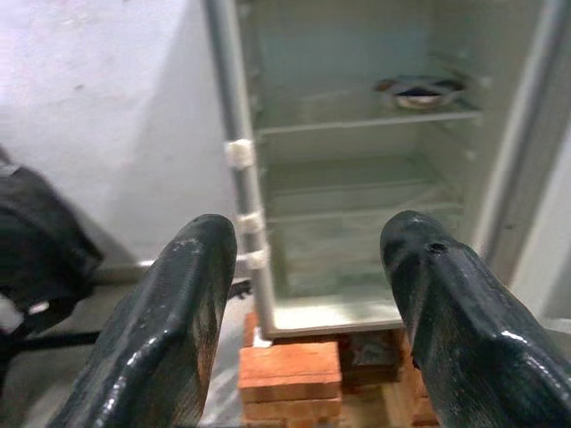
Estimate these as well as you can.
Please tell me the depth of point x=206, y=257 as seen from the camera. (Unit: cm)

7.3 centimetres

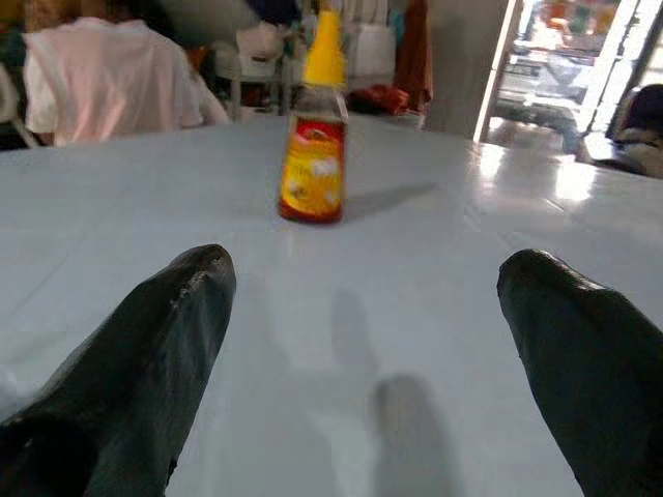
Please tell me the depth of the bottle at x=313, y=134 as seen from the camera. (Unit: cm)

33.0 centimetres

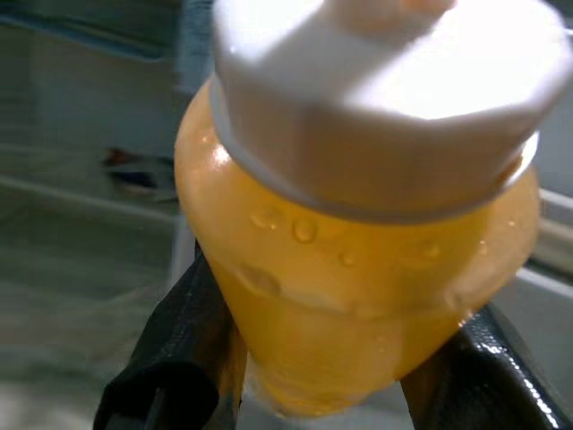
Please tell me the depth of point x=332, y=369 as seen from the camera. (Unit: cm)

6.5 centimetres

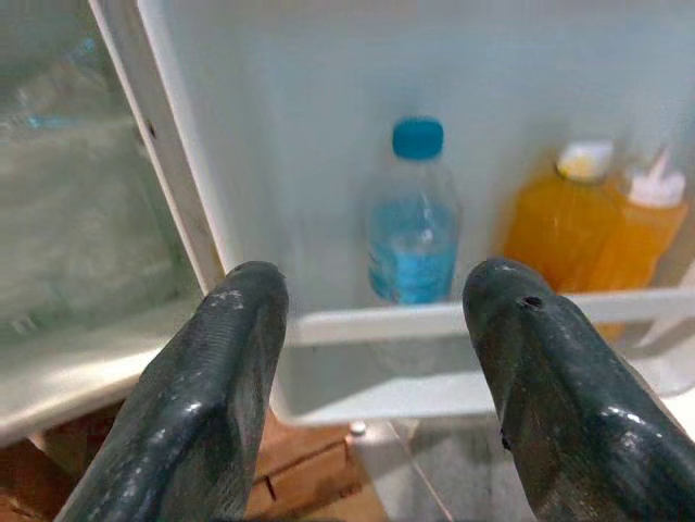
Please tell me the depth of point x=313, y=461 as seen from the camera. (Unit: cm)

52.2 centimetres

